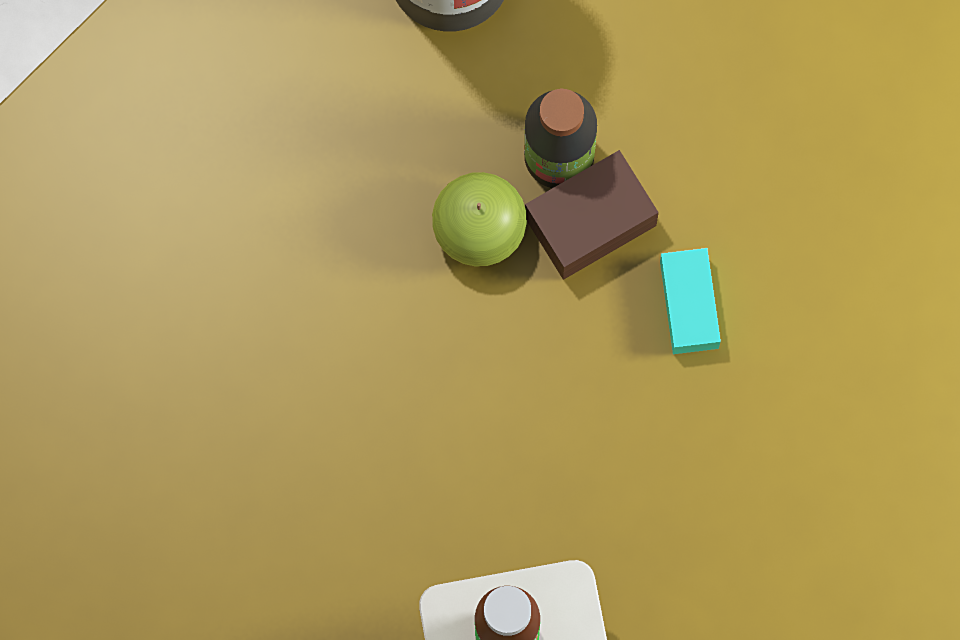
(1) how far away is the bottle at (559, 136) from the camera in this shot
I need it in cm. Round it. Say it as you would aloud.
Solution: two hundred forty-seven centimetres
(2) The block at (591, 214) — depth? I need it in cm. Round it. Say it as you would aloud.
Solution: two hundred fifty-two centimetres
(3) How far away from the viewer does pixel (452, 91) sit? I need it in cm. Round it. Say it as you would aloud.
Solution: two hundred fifty-eight centimetres
